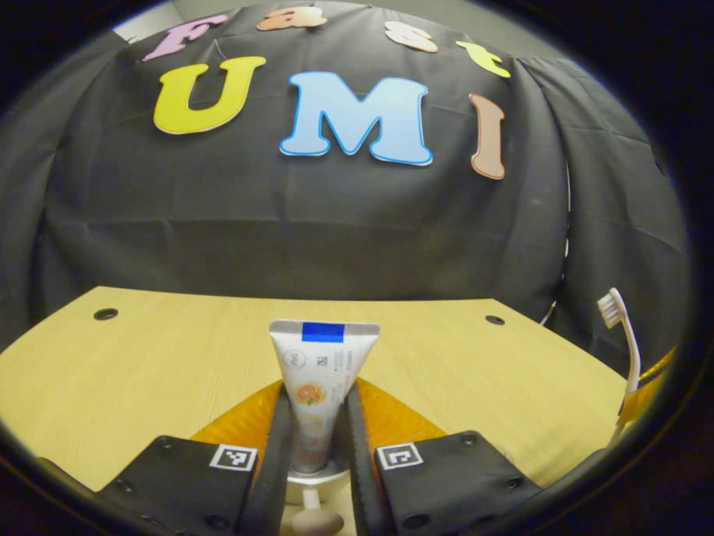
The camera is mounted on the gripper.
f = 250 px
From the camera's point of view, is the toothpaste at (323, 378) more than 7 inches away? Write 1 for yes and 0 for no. 0
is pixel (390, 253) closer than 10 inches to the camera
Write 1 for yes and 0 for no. 0
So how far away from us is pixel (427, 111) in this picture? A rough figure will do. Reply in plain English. Around 22 inches.
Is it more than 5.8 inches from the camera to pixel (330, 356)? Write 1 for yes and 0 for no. 0
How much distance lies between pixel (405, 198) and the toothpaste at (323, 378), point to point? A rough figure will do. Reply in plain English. They're about 24 inches apart.
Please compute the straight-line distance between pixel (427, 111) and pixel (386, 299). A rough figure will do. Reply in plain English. Best guess: 24 inches.
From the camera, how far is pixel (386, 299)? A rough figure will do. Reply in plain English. Around 27 inches.
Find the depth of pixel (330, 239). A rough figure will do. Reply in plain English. Approximately 24 inches.
